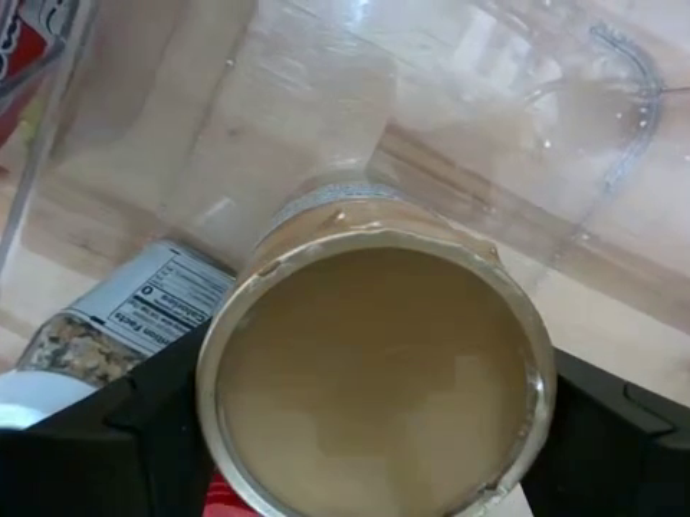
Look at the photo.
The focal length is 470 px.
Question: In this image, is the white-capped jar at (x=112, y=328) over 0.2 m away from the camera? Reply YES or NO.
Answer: NO

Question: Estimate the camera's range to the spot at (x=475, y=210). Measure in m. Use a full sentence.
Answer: The spot at (x=475, y=210) appears at a camera distance of 0.185 m.

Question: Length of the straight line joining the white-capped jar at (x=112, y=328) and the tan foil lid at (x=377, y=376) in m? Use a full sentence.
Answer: From the white-capped jar at (x=112, y=328) to the tan foil lid at (x=377, y=376) it is 0.078 m.

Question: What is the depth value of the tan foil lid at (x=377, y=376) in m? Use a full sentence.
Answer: Relative to the camera, the tan foil lid at (x=377, y=376) sits at a depth of 0.080 m.

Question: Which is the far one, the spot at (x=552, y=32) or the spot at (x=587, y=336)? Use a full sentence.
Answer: Seen from the camera, of the spot at (x=552, y=32) and the spot at (x=587, y=336) the further one is the spot at (x=587, y=336).

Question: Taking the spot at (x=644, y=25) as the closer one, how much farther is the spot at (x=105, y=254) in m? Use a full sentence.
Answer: The depth gap between the spot at (x=644, y=25) and the farther spot at (x=105, y=254) is 0.029 m.

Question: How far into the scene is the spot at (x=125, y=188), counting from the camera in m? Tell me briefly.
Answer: The spot at (x=125, y=188) is at a depth of 0.183 m.

